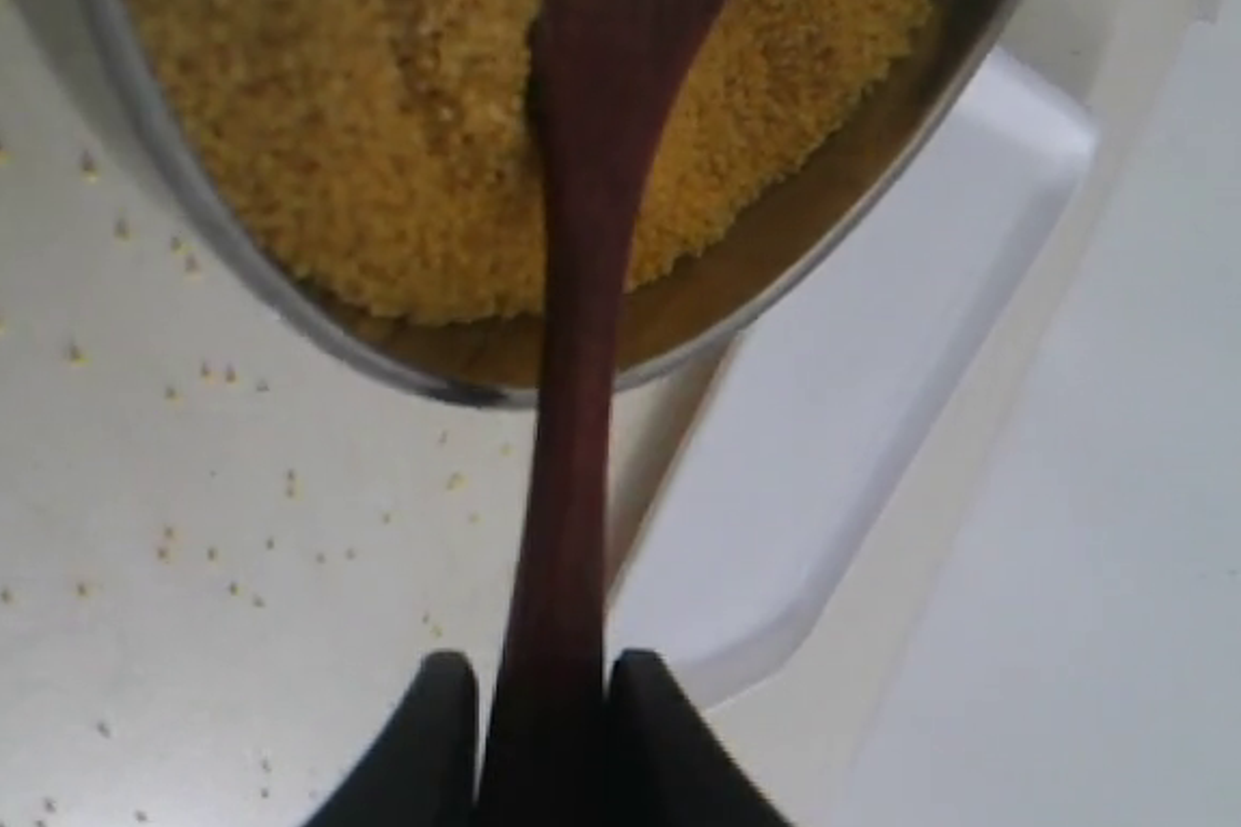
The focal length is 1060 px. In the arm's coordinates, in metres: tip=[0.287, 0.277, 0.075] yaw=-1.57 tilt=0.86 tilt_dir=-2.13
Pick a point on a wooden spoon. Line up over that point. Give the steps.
Wooden spoon: at (616, 39)
Where the gripper would land: (150, 369)
Offset right in the picture ≈ 0.034 m
Offset up in the picture ≈ 0.061 m
Picture right, in the arm's axes = (cos(yaw), sin(yaw)) = (cos(-1.57), sin(-1.57)) = (0.001, -1.000)
Picture up, in the arm's axes = (-sin(yaw), cos(yaw)) = (1.000, 0.001)
Move = offset right · picture right + offset up · picture up = 0.034 · (0.001, -1.000) + 0.061 · (1.000, 0.001) = (0.061, -0.034) m
Target = tip + move = (0.287, 0.277) + (0.061, -0.034) = (0.348, 0.243) m
Distance to move = √(0.061² + (-0.034)²) = 0.070 m
Lined up before moving (within 0.02 m)? 0.070 ≥ 0.02, so no
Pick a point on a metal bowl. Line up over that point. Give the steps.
Metal bowl: at (475, 363)
Where the gripper would land: (150, 369)
Offset right in the picture ≈ 0.011 m
Offset up in the picture ≈ 0.033 m
Picture right, in the arm's axes = (cos(yaw), sin(yaw)) = (cos(-1.57), sin(-1.57)) = (0.001, -1.000)
Picture up, in the arm's axes = (-sin(yaw), cos(yaw)) = (1.000, 0.001)
Move = offset right · picture right + offset up · picture up = 0.011 · (0.001, -1.000) + 0.033 · (1.000, 0.001) = (0.033, -0.011) m
Target = tip + move = (0.287, 0.277) + (0.033, -0.011) = (0.320, 0.266) m
Distance to move = √(0.033² + (-0.011)²) = 0.035 m
Lined up before moving (within 0.02 m)? 0.035 ≥ 0.02, so no
